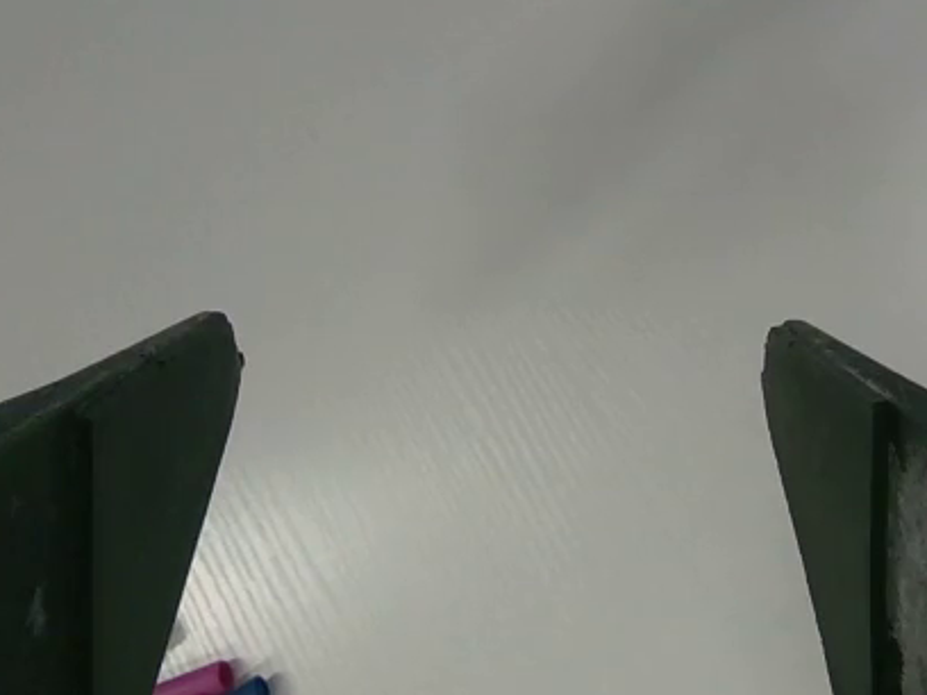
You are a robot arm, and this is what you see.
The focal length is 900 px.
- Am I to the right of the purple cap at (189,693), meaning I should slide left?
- Yes.
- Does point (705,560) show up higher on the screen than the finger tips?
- No.
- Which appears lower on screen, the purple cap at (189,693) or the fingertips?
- The purple cap at (189,693).
